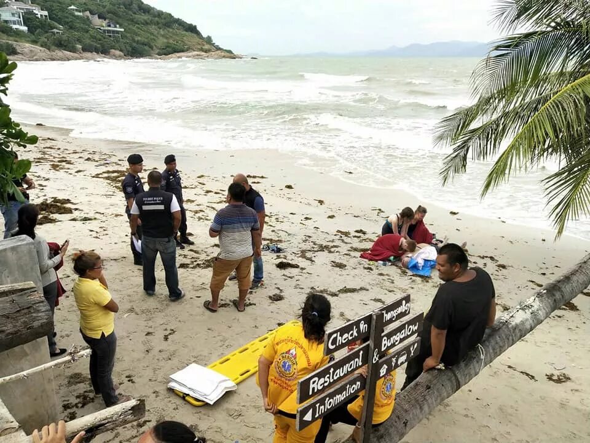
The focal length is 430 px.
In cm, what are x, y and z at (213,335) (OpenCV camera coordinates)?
(-102, 142, 539)

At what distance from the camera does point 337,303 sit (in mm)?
6574

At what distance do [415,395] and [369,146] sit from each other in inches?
675

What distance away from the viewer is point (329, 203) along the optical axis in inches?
477

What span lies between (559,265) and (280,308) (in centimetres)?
620

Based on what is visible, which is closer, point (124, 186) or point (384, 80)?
point (124, 186)

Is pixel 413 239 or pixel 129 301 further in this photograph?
pixel 413 239

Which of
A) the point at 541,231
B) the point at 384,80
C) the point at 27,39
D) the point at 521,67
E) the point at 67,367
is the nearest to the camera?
the point at 67,367

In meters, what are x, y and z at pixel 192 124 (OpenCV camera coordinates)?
(-5.59, -5.28, 23.52)

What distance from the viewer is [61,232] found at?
7988 mm

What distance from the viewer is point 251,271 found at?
7469mm

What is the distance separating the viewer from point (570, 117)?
5.36m

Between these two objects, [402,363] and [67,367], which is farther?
[67,367]

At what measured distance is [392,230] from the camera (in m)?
8.38

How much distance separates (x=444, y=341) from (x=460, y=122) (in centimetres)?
650

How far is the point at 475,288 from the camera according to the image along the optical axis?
3.38 meters

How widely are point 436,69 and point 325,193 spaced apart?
64310 millimetres

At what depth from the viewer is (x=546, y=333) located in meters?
6.22

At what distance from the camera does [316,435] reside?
10.0 feet

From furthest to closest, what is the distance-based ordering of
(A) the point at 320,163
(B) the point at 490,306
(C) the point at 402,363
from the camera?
1. (A) the point at 320,163
2. (B) the point at 490,306
3. (C) the point at 402,363

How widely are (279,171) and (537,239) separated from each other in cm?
821

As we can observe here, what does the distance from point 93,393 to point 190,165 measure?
12.0m

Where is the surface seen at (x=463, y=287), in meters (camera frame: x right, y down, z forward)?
(1.31, 0.51, 3.35)
